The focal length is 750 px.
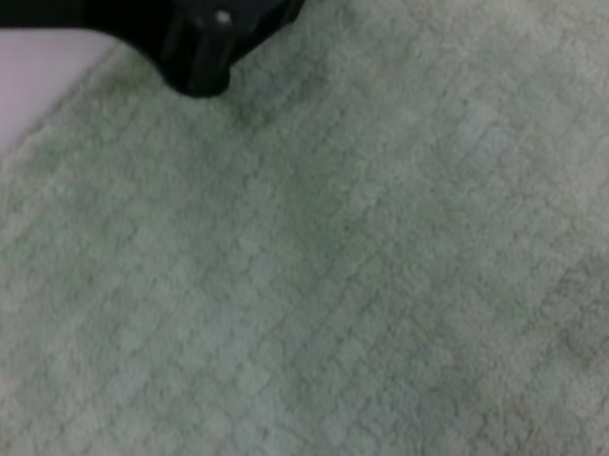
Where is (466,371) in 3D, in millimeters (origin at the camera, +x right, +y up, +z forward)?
(44, -39, 201)

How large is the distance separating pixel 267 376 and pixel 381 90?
93 millimetres

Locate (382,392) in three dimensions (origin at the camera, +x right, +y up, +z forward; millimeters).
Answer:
(21, -44, 201)

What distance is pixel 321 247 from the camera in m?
0.215

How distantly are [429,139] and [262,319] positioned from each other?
0.073 meters

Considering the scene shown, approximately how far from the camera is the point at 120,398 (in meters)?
0.204

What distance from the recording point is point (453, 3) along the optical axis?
0.781 feet

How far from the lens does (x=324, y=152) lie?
8.83 inches

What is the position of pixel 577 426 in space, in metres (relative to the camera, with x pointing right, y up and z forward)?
(0.071, -0.052, 0.196)

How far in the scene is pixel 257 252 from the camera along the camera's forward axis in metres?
0.215

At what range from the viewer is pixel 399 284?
0.689 feet

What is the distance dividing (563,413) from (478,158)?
0.246ft

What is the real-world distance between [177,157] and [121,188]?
0.062ft

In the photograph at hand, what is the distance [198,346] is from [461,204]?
85mm

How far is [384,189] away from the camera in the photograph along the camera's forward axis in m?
0.219

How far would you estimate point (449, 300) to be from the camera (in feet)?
0.682

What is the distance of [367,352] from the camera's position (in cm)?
20.4

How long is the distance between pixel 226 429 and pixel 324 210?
2.66 inches
